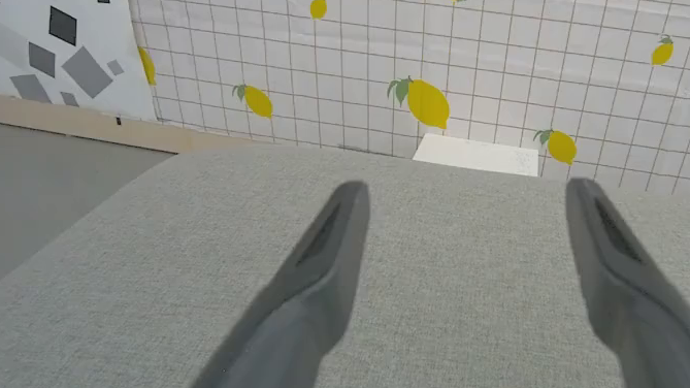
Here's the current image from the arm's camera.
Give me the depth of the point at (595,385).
Approximately 0.226 m.
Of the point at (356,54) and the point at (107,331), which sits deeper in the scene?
It would be the point at (356,54).
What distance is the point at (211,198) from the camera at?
It's roughly 0.403 m from the lens.
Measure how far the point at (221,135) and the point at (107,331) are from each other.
~0.857 m
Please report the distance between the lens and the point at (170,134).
About 1.177 m from the camera.
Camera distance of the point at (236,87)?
1.050 m.
